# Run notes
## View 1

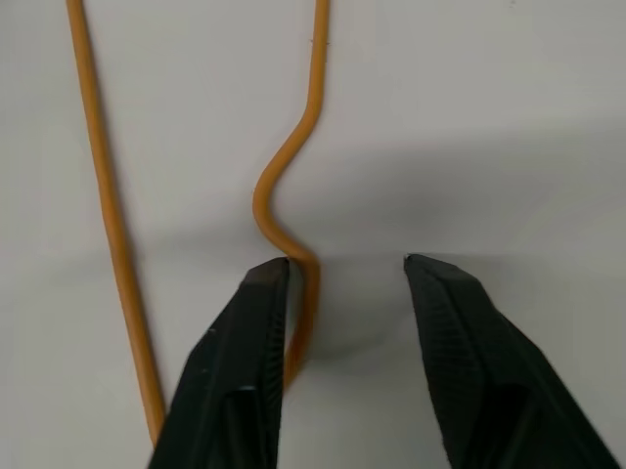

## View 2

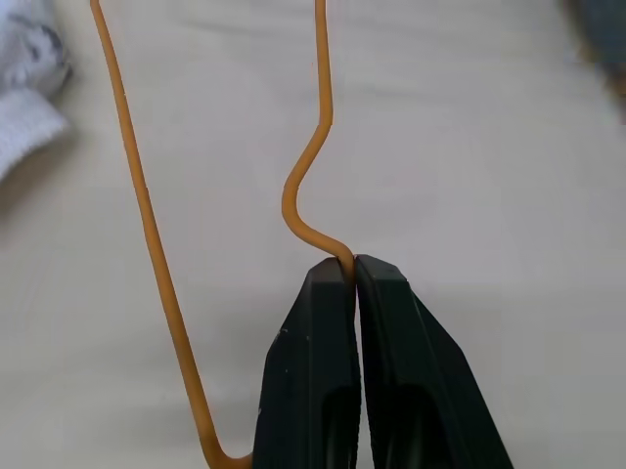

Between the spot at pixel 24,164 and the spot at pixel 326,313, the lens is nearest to the spot at pixel 326,313.
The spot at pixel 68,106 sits 177 millimeters from the camera.
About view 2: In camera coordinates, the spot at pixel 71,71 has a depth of 186 millimeters.
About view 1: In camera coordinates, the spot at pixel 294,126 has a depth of 107 millimeters.
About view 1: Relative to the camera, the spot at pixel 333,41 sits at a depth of 110 millimeters.
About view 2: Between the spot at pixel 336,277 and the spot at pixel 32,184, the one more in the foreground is the spot at pixel 336,277.
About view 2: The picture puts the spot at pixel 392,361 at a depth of 63 millimeters.
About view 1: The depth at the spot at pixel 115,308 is 103 millimeters.
